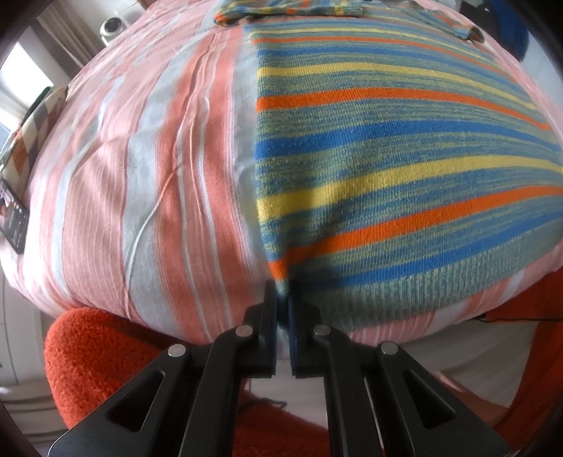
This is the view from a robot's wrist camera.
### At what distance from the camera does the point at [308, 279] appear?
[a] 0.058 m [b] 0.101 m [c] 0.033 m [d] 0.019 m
b

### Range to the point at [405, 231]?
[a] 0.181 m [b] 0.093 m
b

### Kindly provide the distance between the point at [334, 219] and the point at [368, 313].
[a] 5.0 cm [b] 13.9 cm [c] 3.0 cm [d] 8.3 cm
a

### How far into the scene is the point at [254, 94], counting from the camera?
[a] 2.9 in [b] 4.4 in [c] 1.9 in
b

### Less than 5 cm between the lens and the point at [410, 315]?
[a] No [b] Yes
a

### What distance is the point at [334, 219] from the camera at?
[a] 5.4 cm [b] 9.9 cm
b

